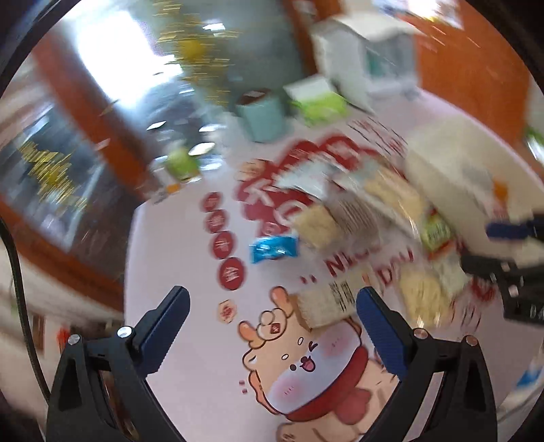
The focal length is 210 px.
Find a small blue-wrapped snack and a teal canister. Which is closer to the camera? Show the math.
Small blue-wrapped snack: at (267, 247), depth ≈ 33.7 cm
Teal canister: at (259, 109), depth ≈ 45.5 cm
Depths: 33.7 < 45.5
Closer to the camera: small blue-wrapped snack
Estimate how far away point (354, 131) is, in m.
0.457
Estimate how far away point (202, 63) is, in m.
0.399
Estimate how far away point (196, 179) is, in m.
0.549
